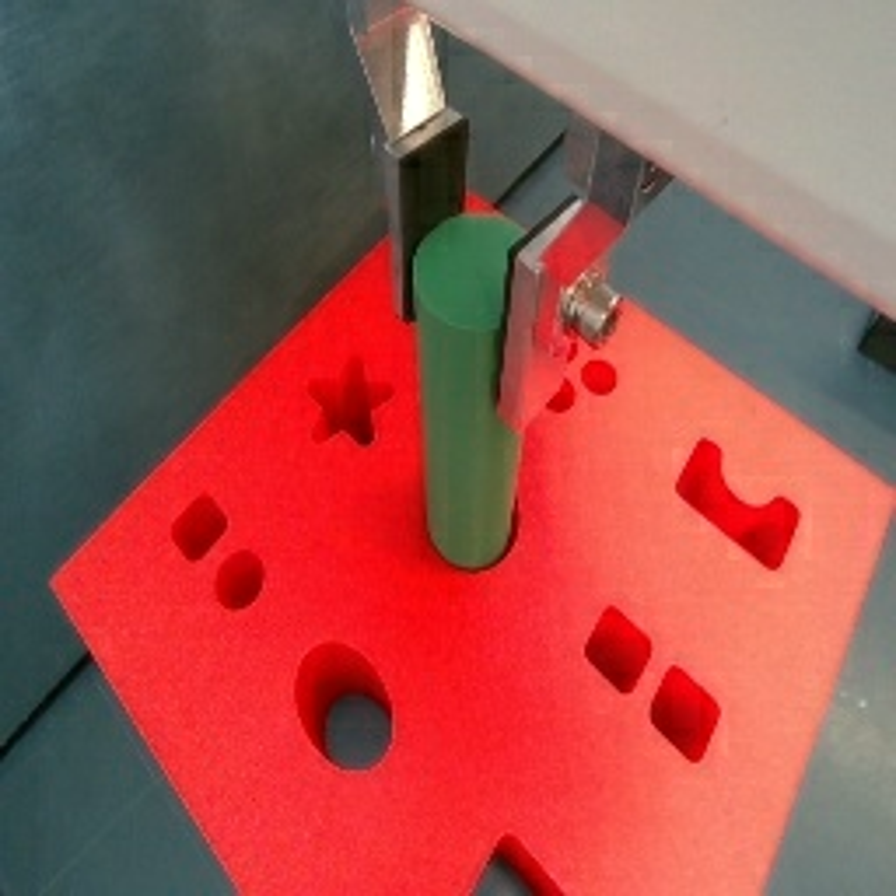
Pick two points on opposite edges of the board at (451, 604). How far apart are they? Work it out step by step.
Actual size ≈ 25.0 cm
Edge pixels: (135, 495), (816, 731)
Apparent size = √((816 − 135)² + (731 − 495)²) = 721 px
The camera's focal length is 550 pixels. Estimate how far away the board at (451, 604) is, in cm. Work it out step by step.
Distance from the camera = focal length × actual size ÷ apparent size = 550 × 25.0 ÷ 721 = 19.1 cm
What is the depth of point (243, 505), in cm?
21.2
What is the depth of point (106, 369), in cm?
23.2
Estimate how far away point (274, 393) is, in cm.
23.5
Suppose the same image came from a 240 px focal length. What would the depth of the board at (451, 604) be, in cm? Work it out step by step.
Distance from the camera = focal length × actual size ÷ apparent size = 240 × 25.0 ÷ 721 = 8.3 cm
